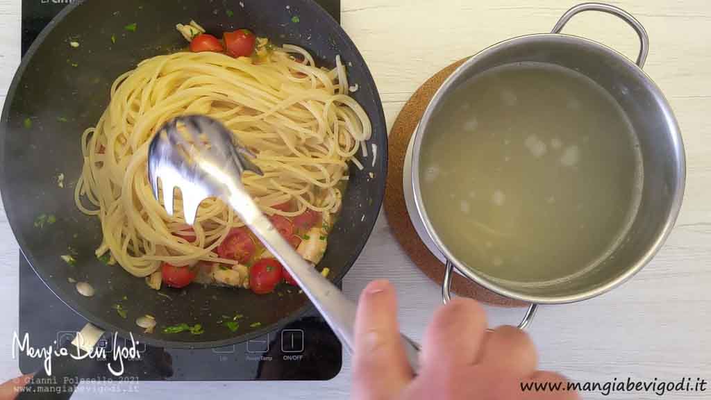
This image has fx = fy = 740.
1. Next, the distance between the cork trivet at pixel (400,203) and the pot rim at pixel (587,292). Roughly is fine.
0.19 m
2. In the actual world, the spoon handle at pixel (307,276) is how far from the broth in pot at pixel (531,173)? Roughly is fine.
0.19 m
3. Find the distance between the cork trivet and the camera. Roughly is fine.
0.63 m
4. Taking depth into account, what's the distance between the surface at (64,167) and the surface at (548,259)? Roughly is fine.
0.40 m
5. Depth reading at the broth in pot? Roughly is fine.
0.55 m
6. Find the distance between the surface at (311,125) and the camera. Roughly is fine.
0.64 m
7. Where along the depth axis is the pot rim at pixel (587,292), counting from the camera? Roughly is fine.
0.50 m
